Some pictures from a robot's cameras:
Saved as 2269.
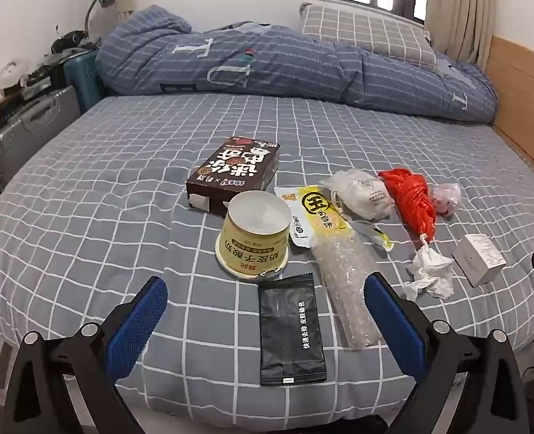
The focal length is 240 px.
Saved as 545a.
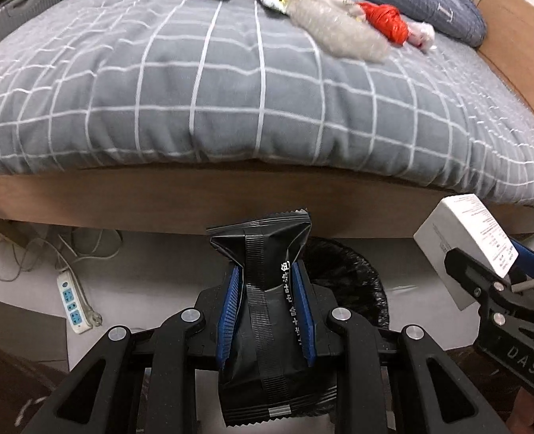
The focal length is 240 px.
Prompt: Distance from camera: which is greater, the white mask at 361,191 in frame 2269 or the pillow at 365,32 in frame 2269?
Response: pillow

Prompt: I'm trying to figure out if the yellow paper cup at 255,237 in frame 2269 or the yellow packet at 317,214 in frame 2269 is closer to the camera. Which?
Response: yellow paper cup

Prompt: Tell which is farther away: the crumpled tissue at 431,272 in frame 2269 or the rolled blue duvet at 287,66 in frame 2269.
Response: rolled blue duvet

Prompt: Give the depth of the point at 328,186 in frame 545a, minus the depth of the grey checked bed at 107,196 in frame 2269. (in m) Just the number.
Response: -0.085

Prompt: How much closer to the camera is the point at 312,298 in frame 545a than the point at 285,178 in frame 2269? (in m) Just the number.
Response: 0.315

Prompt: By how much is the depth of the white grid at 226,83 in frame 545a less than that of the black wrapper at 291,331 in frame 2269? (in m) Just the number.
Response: 0.062

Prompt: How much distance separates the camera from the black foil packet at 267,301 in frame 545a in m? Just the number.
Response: 0.116

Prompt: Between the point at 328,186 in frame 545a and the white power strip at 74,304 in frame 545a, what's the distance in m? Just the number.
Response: 0.658

